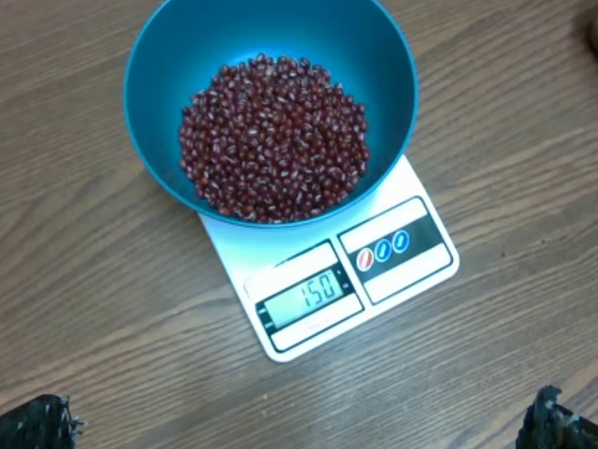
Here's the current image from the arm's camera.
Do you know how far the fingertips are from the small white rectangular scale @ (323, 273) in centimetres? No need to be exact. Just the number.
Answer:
24
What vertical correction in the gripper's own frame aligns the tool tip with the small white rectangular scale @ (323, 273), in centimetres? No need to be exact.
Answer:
9 down
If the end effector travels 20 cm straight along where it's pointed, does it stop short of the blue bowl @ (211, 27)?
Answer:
Yep.
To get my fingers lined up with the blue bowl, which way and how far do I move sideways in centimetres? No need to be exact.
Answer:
6 to the left
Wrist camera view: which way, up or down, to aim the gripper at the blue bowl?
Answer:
up
